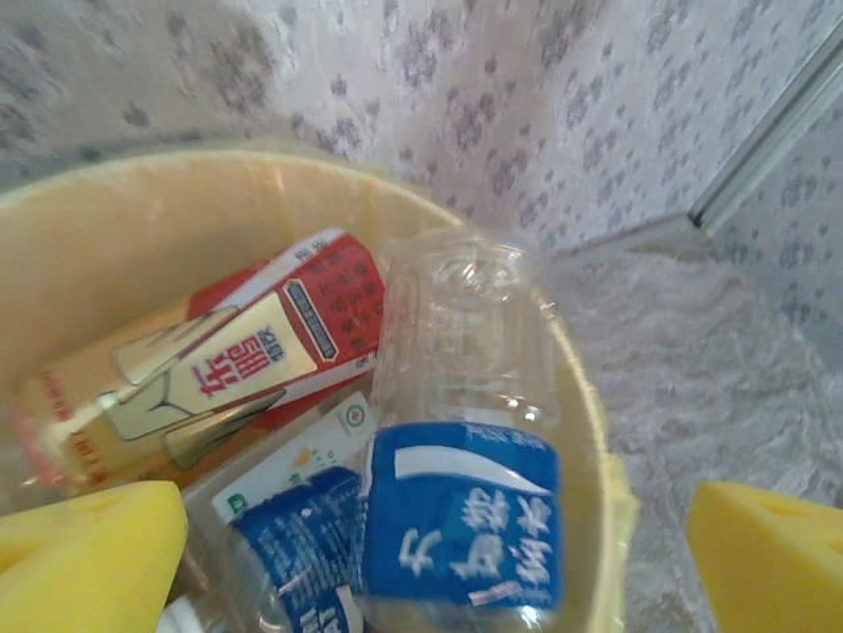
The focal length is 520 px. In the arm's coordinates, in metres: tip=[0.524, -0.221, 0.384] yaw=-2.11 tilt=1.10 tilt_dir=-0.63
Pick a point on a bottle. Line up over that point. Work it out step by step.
Bottle: at (457, 553)
Spot straight below the gripper: (402, 564)
Error right in the image ≈ 0.014 m
Error up in the image ≈ 0.002 m
Image right, in the arm's axes = (cos(yaw), sin(yaw)) = (cos(-2.11), sin(-2.11)) = (-0.513, -0.858)
Image up, in the arm's axes = (-sin(yaw), cos(yaw)) = (0.858, -0.513)
Move = error right × image right + error up × image up = 0.014 × (-0.513, -0.858) + 0.002 × (0.858, -0.513) = (-0.005, -0.013) m
Goal = tip + move = (0.524, -0.221) + (-0.005, -0.013) = (0.519, -0.234) m
Length of the move = √((-0.005)² + (-0.013)²) = 0.014 m
Lined up to begin with (within 0.02 m)? 0.014 < 0.02, so yes
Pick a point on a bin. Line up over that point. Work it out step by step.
Bin: at (103, 243)
Spot straight below the gripper: (402, 564)
Error right in the image ≈ -0.138 m
Error up in the image ≈ 0.140 m
Image right, in the arm's axes = (cos(yaw), sin(yaw)) = (cos(-2.11), sin(-2.11)) = (-0.513, -0.858)
Image up, in the arm's axes = (-sin(yaw), cos(yaw)) = (0.858, -0.513)
Move = error right × image right + error up × image up = -0.138 × (-0.513, -0.858) + 0.140 × (0.858, -0.513) = (0.191, 0.047) m
Goal = tip + move = (0.524, -0.221) + (0.191, 0.047) = (0.715, -0.174) m
Length of the move = √(0.191² + 0.047²) = 0.197 m
Lined up to begin with (within 0.02 m)? 0.197 ≥ 0.02, so no
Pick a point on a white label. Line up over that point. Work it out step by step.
White label: at (332, 441)
Spot straight below the gripper: (402, 564)
Error right in the image ≈ -0.024 m
Error up in the image ≈ 0.072 m
Image right, in the arm's axes = (cos(yaw), sin(yaw)) = (cos(-2.11), sin(-2.11)) = (-0.513, -0.858)
Image up, in the arm's axes = (-sin(yaw), cos(yaw)) = (0.858, -0.513)
Move = error right × image right + error up × image up = -0.024 × (-0.513, -0.858) + 0.072 × (0.858, -0.513) = (0.074, -0.016) m
Goal = tip + move = (0.524, -0.221) + (0.074, -0.016) = (0.598, -0.237) m
Length of the move = √(0.074² + (-0.016)²) = 0.076 m
Lined up to begin with (within 0.02 m)? 0.076 ≥ 0.02, so no
